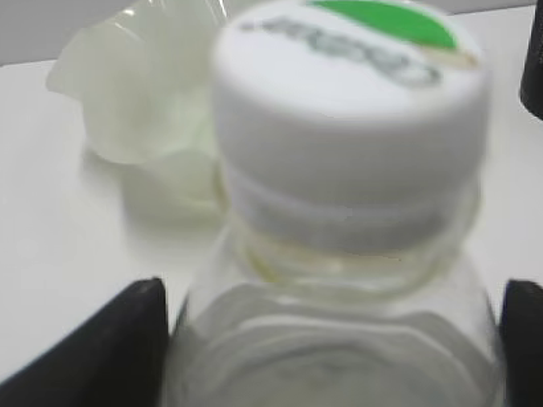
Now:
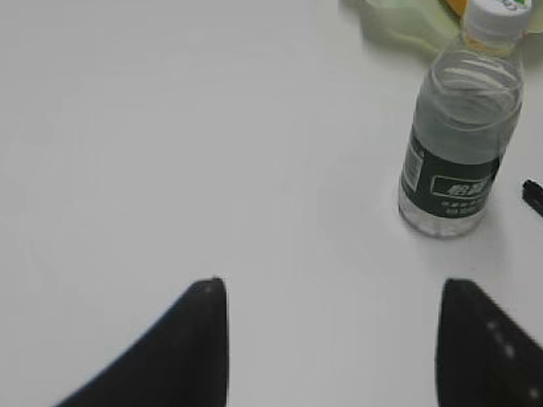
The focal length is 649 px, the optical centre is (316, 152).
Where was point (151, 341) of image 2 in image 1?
on the gripper
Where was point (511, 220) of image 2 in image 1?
out of view
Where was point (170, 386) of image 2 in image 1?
on the gripper
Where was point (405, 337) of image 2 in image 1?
out of view
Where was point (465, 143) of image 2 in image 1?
out of view
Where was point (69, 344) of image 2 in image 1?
out of view
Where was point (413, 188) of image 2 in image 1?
out of view
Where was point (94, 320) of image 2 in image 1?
out of view
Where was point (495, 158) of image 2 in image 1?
out of view
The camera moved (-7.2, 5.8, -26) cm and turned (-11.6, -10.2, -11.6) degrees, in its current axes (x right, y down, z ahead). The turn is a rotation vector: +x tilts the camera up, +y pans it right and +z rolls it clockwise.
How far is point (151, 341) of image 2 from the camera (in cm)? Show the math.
In image 1: it moves with the camera, so can't triangulate
Estimated depth: about 9.3 cm
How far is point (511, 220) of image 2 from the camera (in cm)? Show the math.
In image 1: out of view, so can't triangulate
Estimated depth: about 42.8 cm
